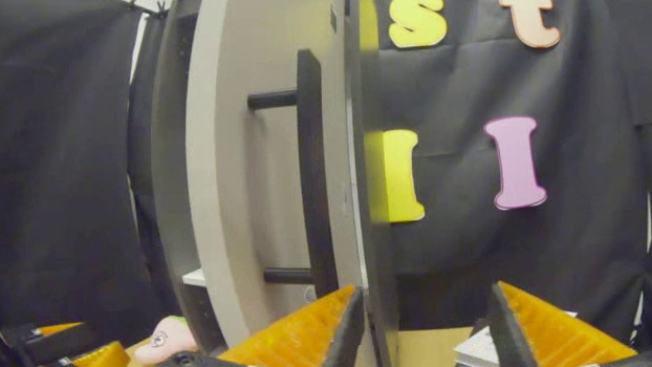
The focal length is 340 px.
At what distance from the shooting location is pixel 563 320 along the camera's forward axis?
91mm

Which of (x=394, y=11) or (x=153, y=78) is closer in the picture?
(x=394, y=11)

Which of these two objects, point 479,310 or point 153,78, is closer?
point 479,310

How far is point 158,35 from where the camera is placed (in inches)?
45.65

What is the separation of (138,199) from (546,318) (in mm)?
1384

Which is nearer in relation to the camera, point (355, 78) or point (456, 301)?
point (355, 78)

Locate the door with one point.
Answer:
(262,121)

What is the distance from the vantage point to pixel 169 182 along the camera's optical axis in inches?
22.12

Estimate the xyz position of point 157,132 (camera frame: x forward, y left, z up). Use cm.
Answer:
(55.2, 31.3, 9.4)

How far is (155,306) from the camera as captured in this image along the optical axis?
1.179m

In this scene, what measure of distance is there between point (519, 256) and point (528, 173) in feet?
0.916

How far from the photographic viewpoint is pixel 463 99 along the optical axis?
34.53 inches

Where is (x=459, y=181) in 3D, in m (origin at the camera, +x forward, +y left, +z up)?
(0.880, -0.371, 0.002)

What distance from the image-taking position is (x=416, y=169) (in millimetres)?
924

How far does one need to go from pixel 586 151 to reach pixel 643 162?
7.99 inches

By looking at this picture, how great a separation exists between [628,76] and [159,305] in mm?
1958

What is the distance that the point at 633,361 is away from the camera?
0.049 meters

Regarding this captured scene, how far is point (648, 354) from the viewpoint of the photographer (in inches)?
1.89
